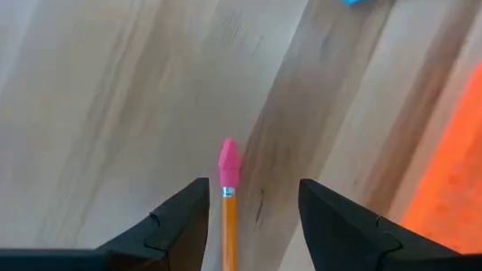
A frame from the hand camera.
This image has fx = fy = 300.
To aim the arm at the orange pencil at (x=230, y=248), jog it 1 cm left and 5 cm down.
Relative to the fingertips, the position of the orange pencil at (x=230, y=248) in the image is lower.
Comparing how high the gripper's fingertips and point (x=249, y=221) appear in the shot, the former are higher.
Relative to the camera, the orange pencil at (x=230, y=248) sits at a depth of 16 cm.
